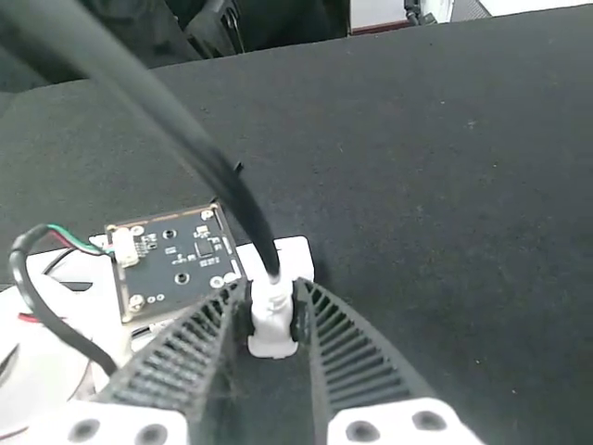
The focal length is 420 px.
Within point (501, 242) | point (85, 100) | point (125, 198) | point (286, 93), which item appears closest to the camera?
point (501, 242)

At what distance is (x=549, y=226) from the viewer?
241mm

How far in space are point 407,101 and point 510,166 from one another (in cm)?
9.1

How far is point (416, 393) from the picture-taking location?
0.262 ft

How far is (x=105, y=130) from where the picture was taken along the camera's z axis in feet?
1.209

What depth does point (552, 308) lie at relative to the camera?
215mm

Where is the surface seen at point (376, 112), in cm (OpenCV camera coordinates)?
(6.5, -7.8, 32.0)

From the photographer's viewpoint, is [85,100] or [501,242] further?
[85,100]

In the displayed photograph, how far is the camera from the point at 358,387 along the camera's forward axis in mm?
82

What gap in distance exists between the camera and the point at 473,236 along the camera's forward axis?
246mm

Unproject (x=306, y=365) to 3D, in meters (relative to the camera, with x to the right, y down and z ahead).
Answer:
(0.008, 0.078, 0.221)

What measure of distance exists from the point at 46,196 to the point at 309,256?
22.3 centimetres

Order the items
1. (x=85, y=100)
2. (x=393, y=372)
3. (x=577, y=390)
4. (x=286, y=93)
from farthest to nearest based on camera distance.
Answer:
(x=85, y=100) > (x=286, y=93) > (x=577, y=390) > (x=393, y=372)

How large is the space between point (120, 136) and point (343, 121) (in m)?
0.188

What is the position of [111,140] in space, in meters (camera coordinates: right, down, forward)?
(-0.152, -0.064, 0.358)

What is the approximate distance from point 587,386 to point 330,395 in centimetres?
17.5

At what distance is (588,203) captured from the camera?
245 millimetres

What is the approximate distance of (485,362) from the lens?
205 mm

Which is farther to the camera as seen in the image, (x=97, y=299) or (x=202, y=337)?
(x=97, y=299)

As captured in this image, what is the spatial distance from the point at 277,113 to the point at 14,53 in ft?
1.149

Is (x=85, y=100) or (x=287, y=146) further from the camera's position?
(x=85, y=100)

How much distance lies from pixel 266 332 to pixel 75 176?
0.281m

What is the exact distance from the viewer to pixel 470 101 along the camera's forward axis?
0.310 m
